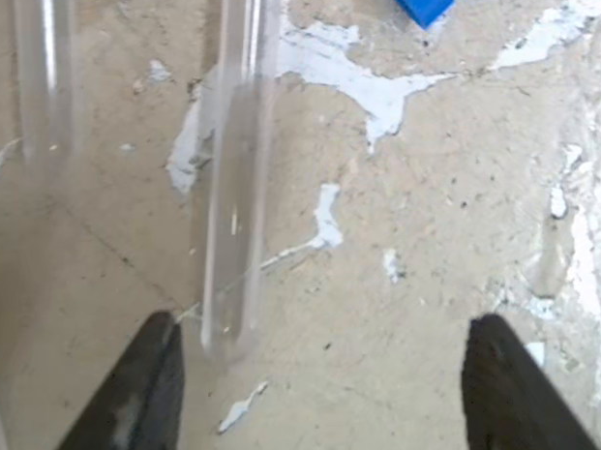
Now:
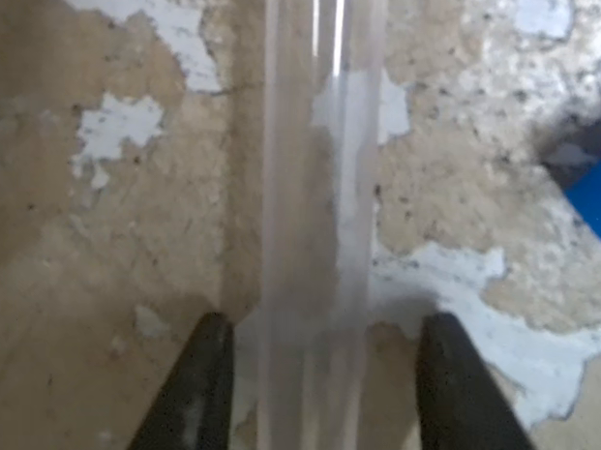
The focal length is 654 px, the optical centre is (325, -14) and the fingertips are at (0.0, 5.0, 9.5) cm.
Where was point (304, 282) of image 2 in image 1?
[246, 42]
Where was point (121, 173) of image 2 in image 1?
out of view
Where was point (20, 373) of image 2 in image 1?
[80, 103]
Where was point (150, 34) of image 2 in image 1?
out of view
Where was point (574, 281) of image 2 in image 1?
[397, 45]
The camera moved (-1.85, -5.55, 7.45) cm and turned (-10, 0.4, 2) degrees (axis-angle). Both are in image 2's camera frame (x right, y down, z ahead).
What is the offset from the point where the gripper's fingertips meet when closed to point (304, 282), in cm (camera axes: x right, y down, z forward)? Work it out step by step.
In image 1: (246, 42)
Lens distortion: small
Without the rotation = (246, 42) rotated by (10, -0.4, -2) degrees = (241, -70)
Disparity in y = -70 − 282 = -352 px
Pixels from centre = -70 − (-14) = -56 px
Depth = (focal length × move down − pixels from centre × move ahead) ÷ disparity = (654 × (-5.55) − (-56) × 7.45) ÷ (-352) = (-3629.7 − (-417.2)) ÷ (-352) = -3212.5 ÷ (-352) = 9.1 cm
Right of the camera ≈ -0.3 cm
Down from the camera ≈ 3.9 cm
From the fingertips = (right, down, depth) − fingertips = (-0.3, 3.9, 9.1) − (0.0, 5.0, 9.5) = (-0.3, -1.1, -0.4) cm
Would closing now pinch that exact spot? maybe
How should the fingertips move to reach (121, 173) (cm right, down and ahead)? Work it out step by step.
In image 1: out of view, so can't triangulate
Depth by eye ≈ 9.4 cm
Right of the camera ≈ -2.9 cm
Down from the camera ≈ 2.5 cm
From the fingertips = (right, down, depth) − fingertips = (-2.9, 2.5, 9.4) − (0.0, 5.0, 9.5) = (-2.9, -2.5, -0.1) cm
Would closing now pinch that exact spot? no
